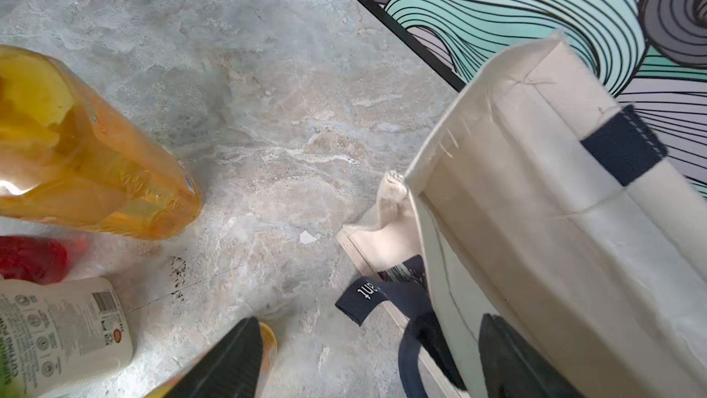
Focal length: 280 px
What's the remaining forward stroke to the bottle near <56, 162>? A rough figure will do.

7 cm

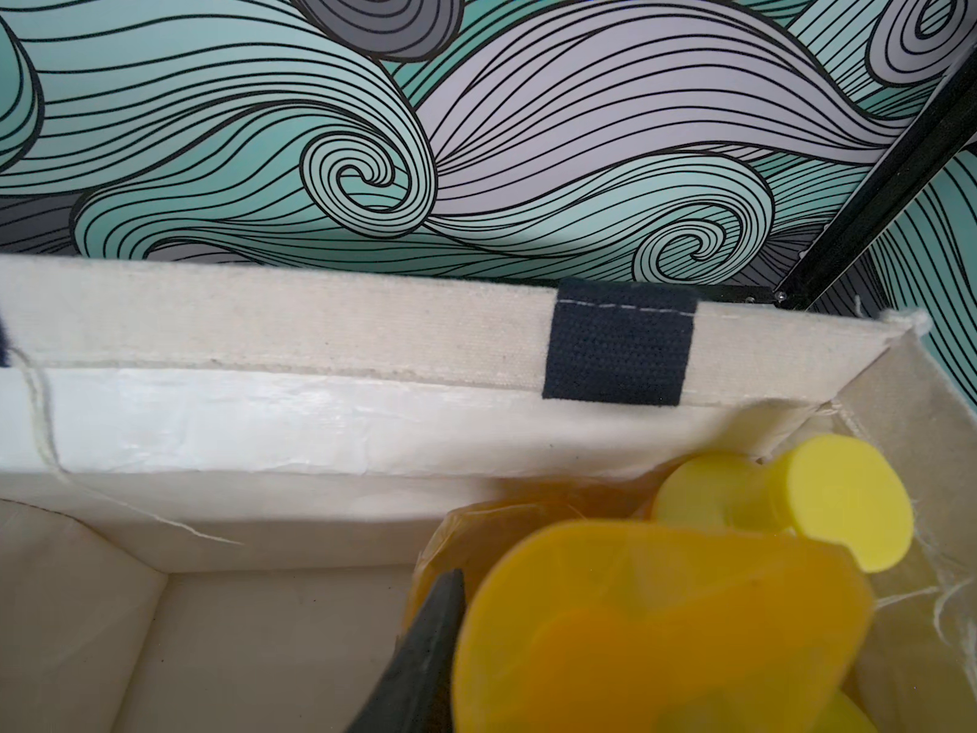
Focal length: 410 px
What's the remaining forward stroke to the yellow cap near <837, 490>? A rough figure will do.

1 cm

